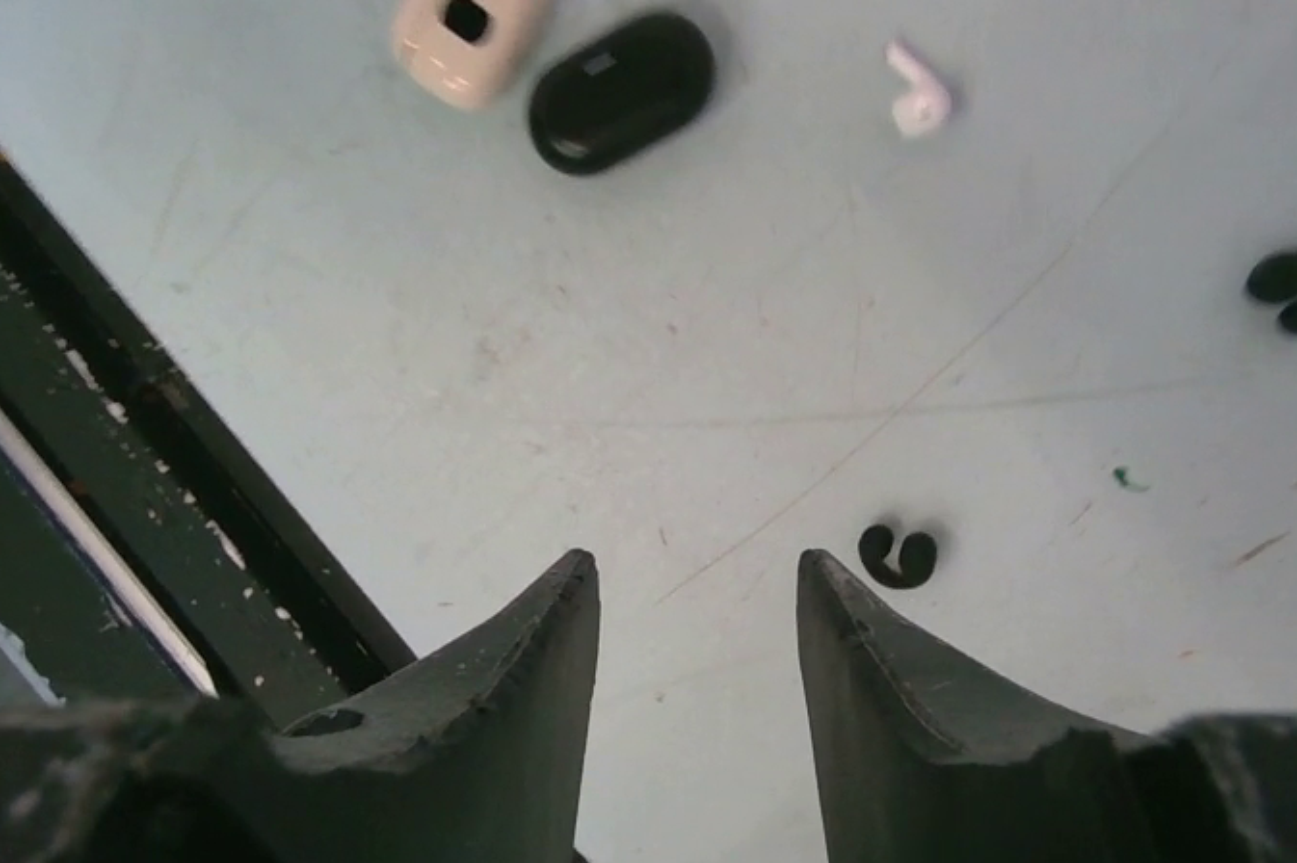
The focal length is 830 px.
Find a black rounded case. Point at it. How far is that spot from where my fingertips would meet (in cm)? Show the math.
Where the fingertips would meet: at (694, 563), depth ~ 14.9 cm
Black rounded case: at (621, 91), depth ~ 26.7 cm
Ahead = object depth - fingertip depth = 26.7 - 14.9 = 11.8 cm
Right of the fingertips ~ -2.4 cm
Down from the fingertips ~ -13.8 cm
Total distance = sqrt(ahead**2 + right**2 + down**2) = sqrt(11.8**2 + (-2.4)**2 + (-13.8)**2) = 18.3 cm
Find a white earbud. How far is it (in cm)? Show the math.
Position in the image: (918, 91)
Opposite edges: (916, 53), (925, 133)
Size in the image = sqrt((925 - 916)**2 + (133 - 53)**2) = 81 px
Real size ~ 2.6 cm
Distance from the camera = focal length * real size / size in the image = 830 * 2.6 / 81 = 26.6 cm
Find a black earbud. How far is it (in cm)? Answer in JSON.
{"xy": [910, 555], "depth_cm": 28.1}
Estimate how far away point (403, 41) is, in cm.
27.9
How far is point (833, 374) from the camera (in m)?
0.289
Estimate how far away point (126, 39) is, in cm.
32.5
